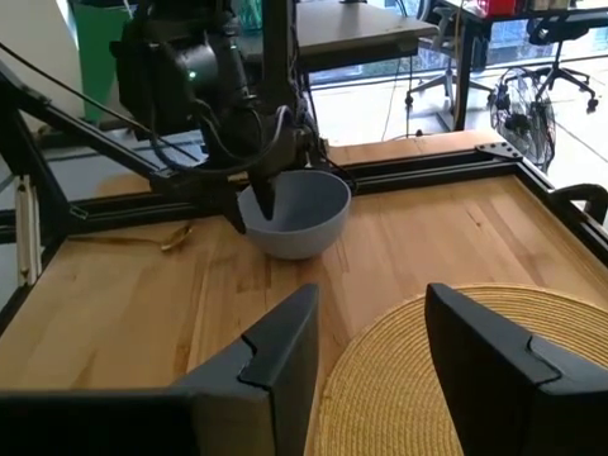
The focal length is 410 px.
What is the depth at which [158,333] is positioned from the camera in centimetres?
47.5

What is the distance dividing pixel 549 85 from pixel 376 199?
9.537 ft

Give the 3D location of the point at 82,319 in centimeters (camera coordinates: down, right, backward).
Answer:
(10.9, -26.0, -50.8)

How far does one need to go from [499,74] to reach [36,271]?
3.279m

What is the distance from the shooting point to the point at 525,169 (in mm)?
624

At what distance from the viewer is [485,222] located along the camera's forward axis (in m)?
0.555

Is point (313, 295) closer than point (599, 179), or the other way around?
point (313, 295)

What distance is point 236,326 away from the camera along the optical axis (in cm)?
46.7

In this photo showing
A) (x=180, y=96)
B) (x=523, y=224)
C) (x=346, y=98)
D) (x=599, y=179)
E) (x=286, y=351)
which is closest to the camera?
(x=286, y=351)

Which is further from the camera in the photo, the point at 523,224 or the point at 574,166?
the point at 574,166

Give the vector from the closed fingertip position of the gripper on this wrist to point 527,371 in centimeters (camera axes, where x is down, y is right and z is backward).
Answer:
(0.3, 1.4, 4.8)

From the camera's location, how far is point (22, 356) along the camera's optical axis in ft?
1.560

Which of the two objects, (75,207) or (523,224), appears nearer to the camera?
(523,224)

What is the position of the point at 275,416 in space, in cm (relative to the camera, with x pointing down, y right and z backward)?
(2.8, -0.4, -6.1)

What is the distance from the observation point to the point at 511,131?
77.82 inches

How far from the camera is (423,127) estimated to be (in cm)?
267.4

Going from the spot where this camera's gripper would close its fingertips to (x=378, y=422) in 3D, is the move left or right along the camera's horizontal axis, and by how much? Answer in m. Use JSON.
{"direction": "right", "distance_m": 0.044}

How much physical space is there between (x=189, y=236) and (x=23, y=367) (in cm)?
24.7

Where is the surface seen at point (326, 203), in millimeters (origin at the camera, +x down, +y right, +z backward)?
(-35, 32, -576)

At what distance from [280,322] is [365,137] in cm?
266.1

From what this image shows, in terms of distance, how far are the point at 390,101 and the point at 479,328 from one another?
325.5 cm

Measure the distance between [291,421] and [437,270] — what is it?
1.493 feet

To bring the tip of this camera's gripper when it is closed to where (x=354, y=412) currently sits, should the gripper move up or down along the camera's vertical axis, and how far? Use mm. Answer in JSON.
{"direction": "down", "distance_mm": 146}

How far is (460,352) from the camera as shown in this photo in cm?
8.0

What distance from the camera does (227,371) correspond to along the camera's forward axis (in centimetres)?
6.3

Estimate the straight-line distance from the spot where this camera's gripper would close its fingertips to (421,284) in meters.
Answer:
0.393

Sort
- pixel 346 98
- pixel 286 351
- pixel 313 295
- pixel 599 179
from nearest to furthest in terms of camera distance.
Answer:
pixel 286 351, pixel 313 295, pixel 599 179, pixel 346 98
